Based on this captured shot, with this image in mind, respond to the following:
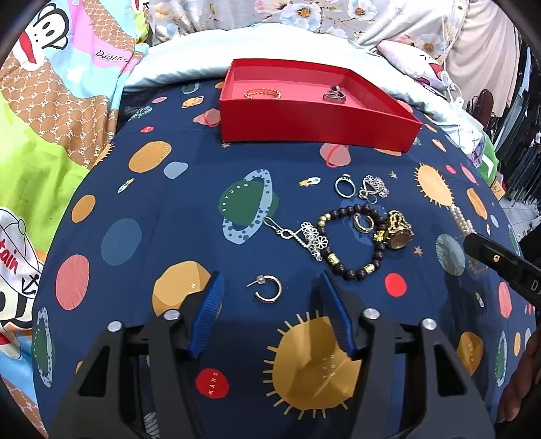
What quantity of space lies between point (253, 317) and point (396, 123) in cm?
24.4

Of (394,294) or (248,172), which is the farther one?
(248,172)

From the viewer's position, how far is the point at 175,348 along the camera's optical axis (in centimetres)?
6.0

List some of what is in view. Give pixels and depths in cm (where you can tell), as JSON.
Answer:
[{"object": "flower chain", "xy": [308, 235]}, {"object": "navy planet-print sheet", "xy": [176, 209], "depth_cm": 15.3}, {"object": "orange bracelet", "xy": [263, 91]}, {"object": "gold watch", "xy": [396, 233], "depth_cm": 13.8}]

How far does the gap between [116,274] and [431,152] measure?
420 mm

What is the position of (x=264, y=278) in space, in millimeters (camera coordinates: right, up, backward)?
(-4, -37, -127)

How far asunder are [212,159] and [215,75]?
0.269m

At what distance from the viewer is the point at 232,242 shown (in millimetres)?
141

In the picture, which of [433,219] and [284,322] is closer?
[284,322]

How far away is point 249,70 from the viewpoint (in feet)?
1.053

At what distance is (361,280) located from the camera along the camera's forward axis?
0.130 m

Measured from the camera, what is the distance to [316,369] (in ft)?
0.310

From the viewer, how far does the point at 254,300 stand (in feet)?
0.391

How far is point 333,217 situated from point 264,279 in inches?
2.84

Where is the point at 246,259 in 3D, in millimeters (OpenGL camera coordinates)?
(-16, -26, -135)

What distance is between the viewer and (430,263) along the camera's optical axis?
14.0 centimetres

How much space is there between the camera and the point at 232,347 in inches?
3.95

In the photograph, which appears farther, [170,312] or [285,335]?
[285,335]
